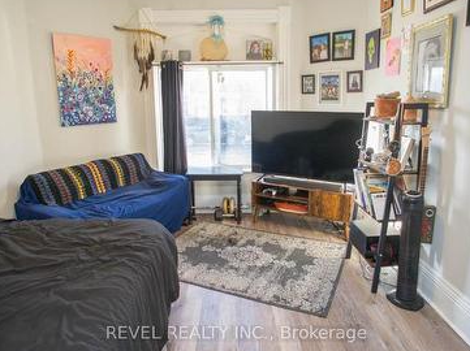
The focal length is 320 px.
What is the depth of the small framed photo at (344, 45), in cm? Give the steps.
Endpoints: (343, 30), (343, 60)
Physical span ~ 32.4 cm
Span in the image = 60 - 30 = 30 px
Depth = focal length * physical span / span in the image = 320 * 32.4 / 30 = 345.6 cm
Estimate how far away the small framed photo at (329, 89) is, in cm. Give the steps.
Endpoints: (329, 72), (329, 102)
Physical span ~ 33.2 cm
Span in the image = 102 - 72 = 30 px
Depth = focal length * physical span / span in the image = 320 * 33.2 / 30 = 354.1 cm
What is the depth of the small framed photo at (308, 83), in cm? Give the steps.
Endpoints: (308, 74), (308, 94)
Physical span ~ 23.6 cm
Span in the image = 94 - 74 = 20 px
Depth = focal length * physical span / span in the image = 320 * 23.6 / 20 = 377.6 cm
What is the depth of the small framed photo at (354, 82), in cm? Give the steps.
Endpoints: (354, 70), (354, 92)
Physical span ~ 23.8 cm
Span in the image = 92 - 70 = 22 px
Depth = focal length * physical span / span in the image = 320 * 23.8 / 22 = 346.2 cm
